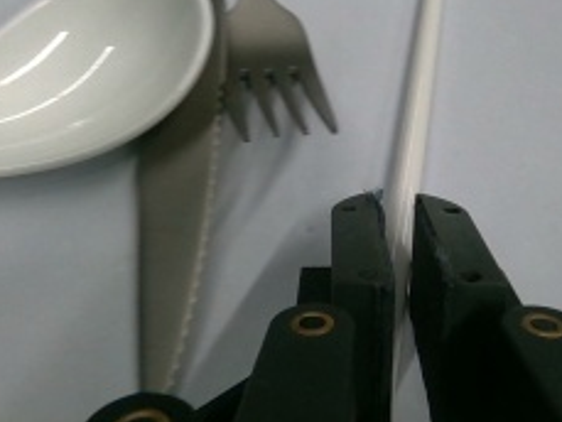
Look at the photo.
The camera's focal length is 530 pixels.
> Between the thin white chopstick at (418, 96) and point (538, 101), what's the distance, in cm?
3.3 cm.
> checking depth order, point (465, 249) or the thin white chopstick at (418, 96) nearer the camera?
Point (465, 249).
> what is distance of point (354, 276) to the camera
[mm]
77 mm.
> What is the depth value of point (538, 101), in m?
0.134 m.
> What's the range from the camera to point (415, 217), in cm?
9.6 cm.
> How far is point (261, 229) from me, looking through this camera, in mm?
117 mm.
